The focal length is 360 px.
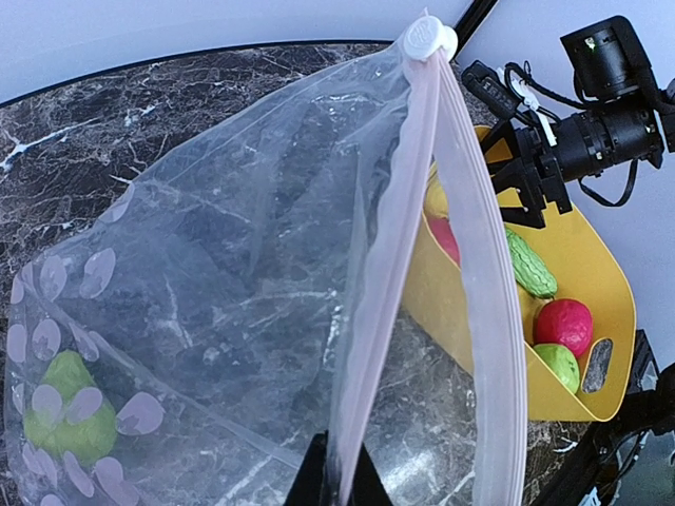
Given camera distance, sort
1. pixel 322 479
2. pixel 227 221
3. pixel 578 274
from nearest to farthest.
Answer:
pixel 322 479 → pixel 227 221 → pixel 578 274

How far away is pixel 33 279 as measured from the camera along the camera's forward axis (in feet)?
0.814

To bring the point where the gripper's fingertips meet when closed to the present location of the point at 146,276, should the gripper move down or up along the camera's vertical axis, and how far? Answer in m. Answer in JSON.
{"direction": "up", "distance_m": 0.035}

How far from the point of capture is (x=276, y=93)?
41.8cm

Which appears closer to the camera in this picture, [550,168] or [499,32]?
[550,168]

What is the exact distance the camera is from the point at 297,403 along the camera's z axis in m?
0.291

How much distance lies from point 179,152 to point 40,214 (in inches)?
6.33

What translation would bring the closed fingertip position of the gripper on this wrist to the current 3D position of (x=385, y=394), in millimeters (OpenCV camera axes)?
(51, 77, 226)

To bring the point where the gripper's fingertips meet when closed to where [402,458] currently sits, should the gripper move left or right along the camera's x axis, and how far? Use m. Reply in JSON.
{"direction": "right", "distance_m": 0.066}

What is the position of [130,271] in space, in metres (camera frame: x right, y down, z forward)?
(-0.173, 0.015, 0.284)

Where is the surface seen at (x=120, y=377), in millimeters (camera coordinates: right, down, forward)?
(-168, 100, 249)

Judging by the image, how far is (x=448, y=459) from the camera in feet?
1.013

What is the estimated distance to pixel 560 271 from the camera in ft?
1.307

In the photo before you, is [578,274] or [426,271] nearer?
[426,271]

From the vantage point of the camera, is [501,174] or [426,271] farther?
[426,271]

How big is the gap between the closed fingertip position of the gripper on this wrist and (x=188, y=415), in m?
0.216

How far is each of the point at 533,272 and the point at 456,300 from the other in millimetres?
173

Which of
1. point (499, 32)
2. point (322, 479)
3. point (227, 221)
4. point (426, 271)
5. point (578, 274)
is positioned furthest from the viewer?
point (499, 32)

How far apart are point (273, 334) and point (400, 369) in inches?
4.98

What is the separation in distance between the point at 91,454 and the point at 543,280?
506 mm

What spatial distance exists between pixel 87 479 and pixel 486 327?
30.5cm

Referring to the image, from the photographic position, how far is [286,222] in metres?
0.353

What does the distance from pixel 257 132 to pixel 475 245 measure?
345 millimetres

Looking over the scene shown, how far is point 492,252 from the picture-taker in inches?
3.44

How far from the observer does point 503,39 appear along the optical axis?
590 millimetres

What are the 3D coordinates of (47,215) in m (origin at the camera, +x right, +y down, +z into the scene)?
(-0.273, -0.038, 0.277)

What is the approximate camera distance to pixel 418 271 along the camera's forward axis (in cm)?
31.2
